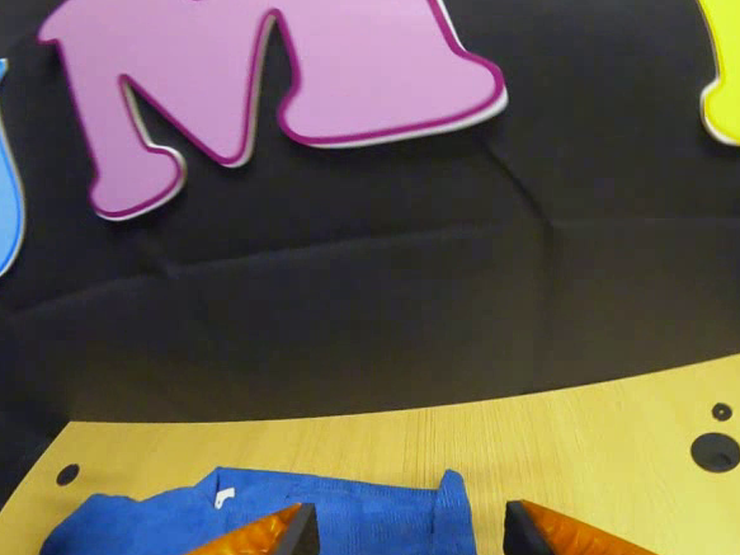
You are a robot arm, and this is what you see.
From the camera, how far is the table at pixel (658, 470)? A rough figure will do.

Around 25 cm.

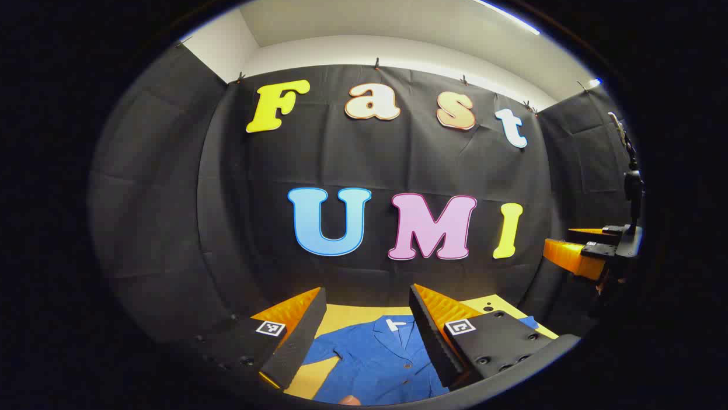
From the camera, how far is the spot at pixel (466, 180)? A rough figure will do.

Around 66 cm.

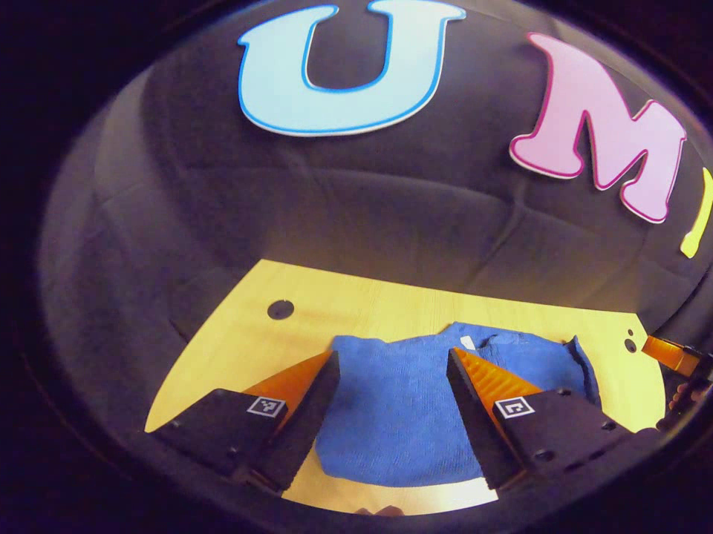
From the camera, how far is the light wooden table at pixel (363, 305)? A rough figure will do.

Around 46 cm.

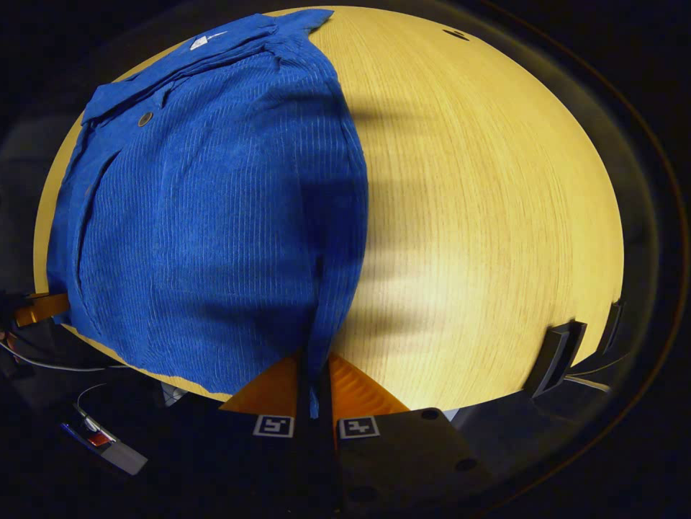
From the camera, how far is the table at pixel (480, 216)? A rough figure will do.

Around 13 cm.

